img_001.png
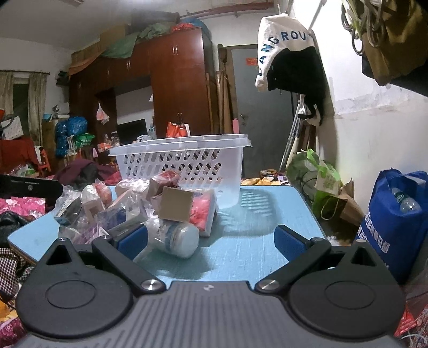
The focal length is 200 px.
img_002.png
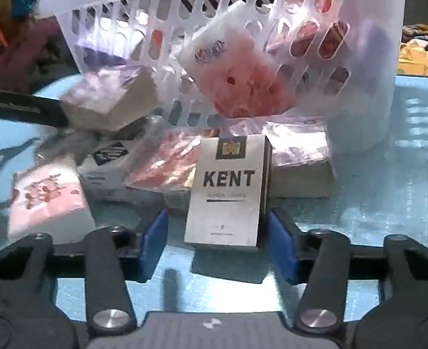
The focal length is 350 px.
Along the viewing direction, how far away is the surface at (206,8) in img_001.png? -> ~236.7 cm
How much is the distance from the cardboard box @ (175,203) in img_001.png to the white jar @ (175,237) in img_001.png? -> ~4.1 cm
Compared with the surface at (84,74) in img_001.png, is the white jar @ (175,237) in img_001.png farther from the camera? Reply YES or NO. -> NO
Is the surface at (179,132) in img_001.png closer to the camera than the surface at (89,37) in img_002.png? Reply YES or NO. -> NO
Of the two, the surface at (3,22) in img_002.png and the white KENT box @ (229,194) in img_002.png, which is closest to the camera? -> the white KENT box @ (229,194) in img_002.png
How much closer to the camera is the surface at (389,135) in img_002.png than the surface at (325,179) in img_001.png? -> 56.2 cm
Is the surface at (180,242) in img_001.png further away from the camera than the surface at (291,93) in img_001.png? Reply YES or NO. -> NO
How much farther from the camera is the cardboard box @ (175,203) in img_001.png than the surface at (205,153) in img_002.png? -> 7.1 cm
